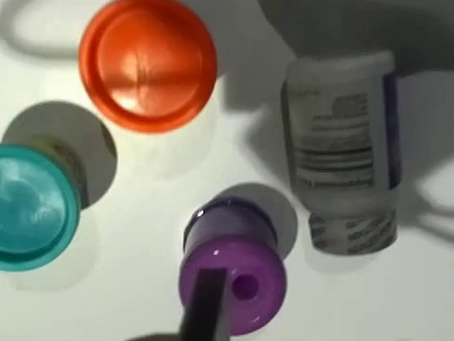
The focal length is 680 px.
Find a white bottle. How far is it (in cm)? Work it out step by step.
Position in the image: (343, 132)
Endpoints: (335, 58), (350, 255)
Apparent size = √((350 − 335)² + (255 − 58)²) = 198 px
True size ≈ 8.4 cm
Distance from the camera = focal length × true size ÷ apparent size = 680 × 8.4 ÷ 198 = 28.8 cm
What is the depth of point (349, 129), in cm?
27.3
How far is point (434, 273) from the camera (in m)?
0.35
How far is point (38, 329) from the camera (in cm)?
33.6
